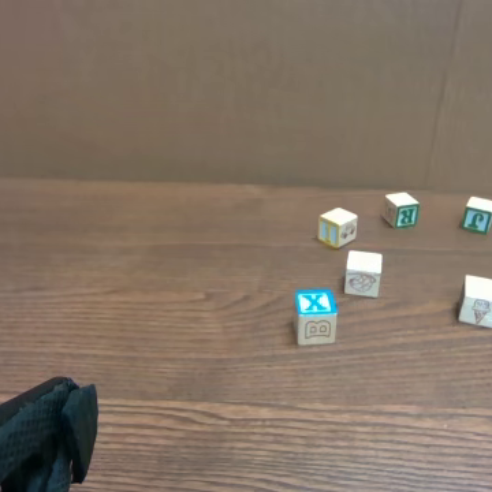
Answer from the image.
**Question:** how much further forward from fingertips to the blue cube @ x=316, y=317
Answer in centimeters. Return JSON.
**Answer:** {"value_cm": 20.6}

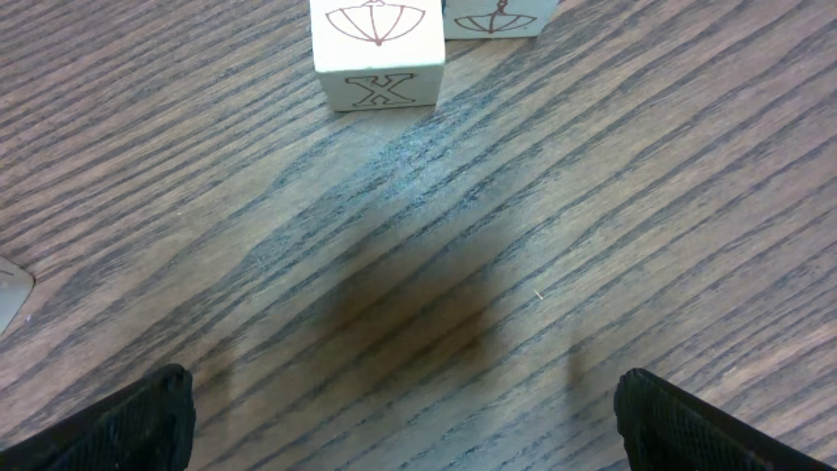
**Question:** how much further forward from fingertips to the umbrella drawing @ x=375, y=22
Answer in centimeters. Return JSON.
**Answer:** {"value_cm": 3.3}

